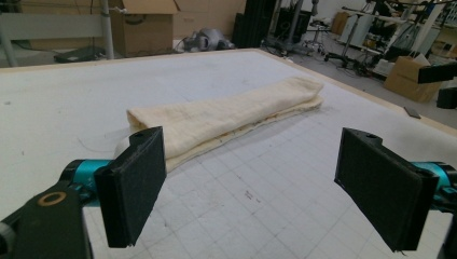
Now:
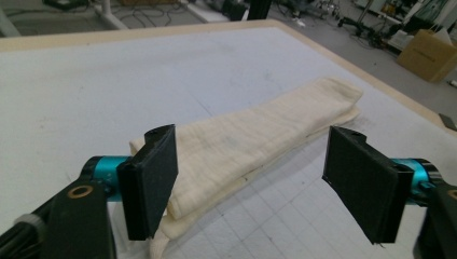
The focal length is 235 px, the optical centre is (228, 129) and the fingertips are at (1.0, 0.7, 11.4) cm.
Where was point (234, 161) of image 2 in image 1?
[209, 124]
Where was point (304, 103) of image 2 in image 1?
[272, 93]
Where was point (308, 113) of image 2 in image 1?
[274, 97]
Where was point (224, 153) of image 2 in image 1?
[201, 121]
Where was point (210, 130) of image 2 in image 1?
[191, 107]
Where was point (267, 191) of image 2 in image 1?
[239, 150]
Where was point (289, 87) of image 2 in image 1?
[262, 88]
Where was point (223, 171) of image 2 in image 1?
[200, 130]
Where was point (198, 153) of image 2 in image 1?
[181, 122]
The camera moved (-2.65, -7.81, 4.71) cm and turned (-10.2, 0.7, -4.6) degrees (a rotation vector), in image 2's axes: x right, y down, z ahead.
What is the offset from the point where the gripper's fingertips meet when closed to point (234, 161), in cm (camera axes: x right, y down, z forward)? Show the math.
Same point in image 1: (209, 124)
Lens distortion: small
Corrected for the turn = (209, 124) rotated by (10.2, -0.7, 4.6) degrees = (208, 80)
Shift in y = 80 - 161 = -81 px
Pixels from centre = 80 - 129 = -49 px
Depth = (focal length · move down - pixels from centre · move ahead) / shift = (235 · (-7.81) - (-49) · 4.71) / (-81) = (-1835.35 - (-230.79)) / (-81) = -1604.56 / (-81) = 19.8 cm
Right of the camera = (x - centre x) · depth / focal length = (234 - 228) · 19.8 / 235 = 0.5 cm
Down from the camera = (y - centre y) · depth / focal length = (161 - 129) · 19.8 / 235 = 2.7 cm
From the fingertips = (right, down, depth) - fingertips = (0.5, 2.7, 19.8) - (1.0, 0.7, 11.4) = (-0.5, 2.0, 8.4) cm
Would the fingertips close on that exact spot? no
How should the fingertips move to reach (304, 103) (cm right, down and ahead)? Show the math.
Same point in image 1: (272, 93)
Lens distortion: small
Corrected for the turn = (272, 93) rotated by (10.2, -0.7, 4.6) degrees = (275, 52)
Shift in y = 52 - 103 = -51 px
Pixels from centre = 52 - 129 = -77 px
Depth = (focal length · move down - pixels from centre · move ahead) / shift = (235 · (-7.81) - (-77) · 4.71) / (-51) = (-1835.35 - (-362.67)) / (-51) = -1472.68 / (-51) = 28.9 cm
Right of the camera = (x - centre x) · depth / focal length = (304 - 228) · 28.9 / 235 = 9.3 cm
Down from the camera = (y - centre y) · depth / focal length = (103 - 129) · 28.9 / 235 = -3.2 cm
From the fingertips = (right, down, depth) - fingertips = (9.3, -3.2, 28.9) - (1.0, 0.7, 11.4) = (8.3, -3.9, 17.5) cm
Would the fingertips close on that exact spot? no
